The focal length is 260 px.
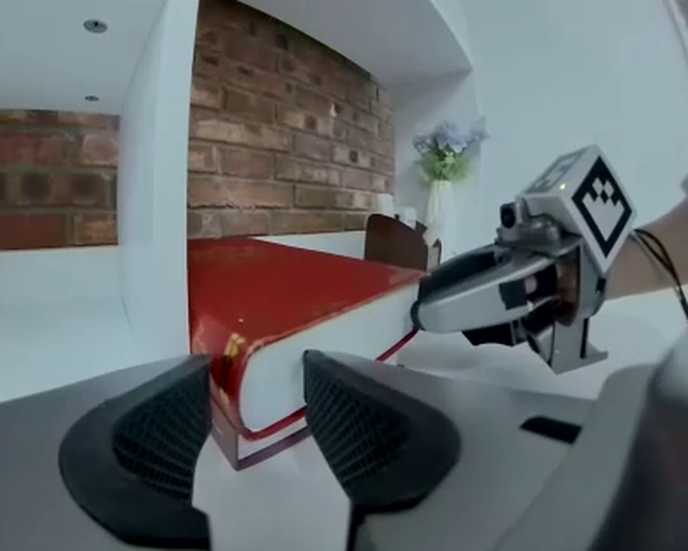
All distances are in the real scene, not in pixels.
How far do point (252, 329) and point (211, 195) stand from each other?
0.373 m

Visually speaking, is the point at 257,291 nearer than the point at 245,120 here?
Yes

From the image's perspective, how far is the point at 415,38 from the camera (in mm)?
431

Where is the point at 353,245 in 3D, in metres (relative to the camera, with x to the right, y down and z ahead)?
(0.023, -0.070, 0.625)

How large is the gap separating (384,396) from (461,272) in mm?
200

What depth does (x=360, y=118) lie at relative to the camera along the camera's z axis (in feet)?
2.213

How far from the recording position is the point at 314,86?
51.6 cm

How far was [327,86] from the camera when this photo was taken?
0.550m

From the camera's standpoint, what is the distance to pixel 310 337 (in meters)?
0.114

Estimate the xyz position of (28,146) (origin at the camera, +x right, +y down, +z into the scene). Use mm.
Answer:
(-392, -158, 141)

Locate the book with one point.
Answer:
(281, 274)

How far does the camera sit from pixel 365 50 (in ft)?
1.560

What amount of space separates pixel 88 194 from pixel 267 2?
0.446 metres

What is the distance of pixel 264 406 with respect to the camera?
106 millimetres

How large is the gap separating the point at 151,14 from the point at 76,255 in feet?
0.886

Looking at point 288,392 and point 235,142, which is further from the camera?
point 235,142

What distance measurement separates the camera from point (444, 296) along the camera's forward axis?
17.8 centimetres

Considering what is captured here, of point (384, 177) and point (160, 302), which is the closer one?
point (160, 302)
